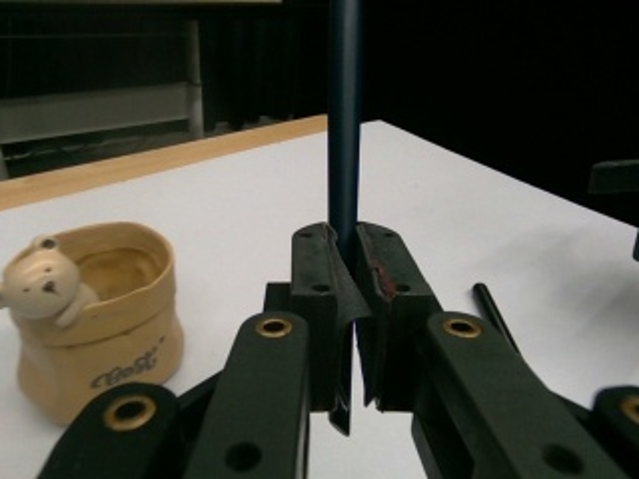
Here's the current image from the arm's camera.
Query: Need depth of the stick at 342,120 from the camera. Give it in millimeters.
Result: 85 mm
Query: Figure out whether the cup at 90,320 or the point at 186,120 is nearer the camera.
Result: the cup at 90,320
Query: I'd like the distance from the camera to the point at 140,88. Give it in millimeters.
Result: 1639 mm
